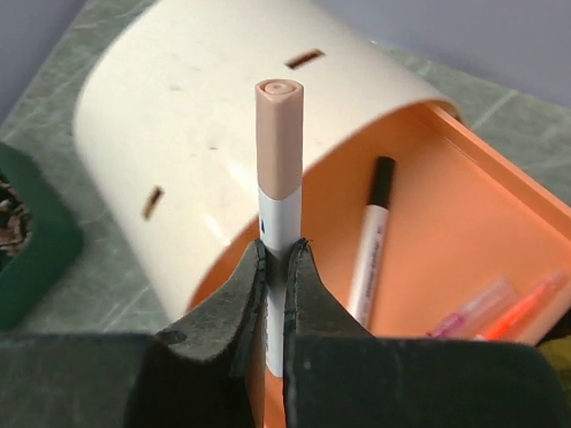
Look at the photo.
**Is the gap between the camera and pixel (15, 199) smaller than 70 centimeters? Reply YES or NO.**
YES

**What depth does the camera see pixel (508, 67) at? (in cm)**
~41.6 centimeters

**In this picture, how far from the camera is pixel (214, 173)? (in cm)**
~23.0 centimeters

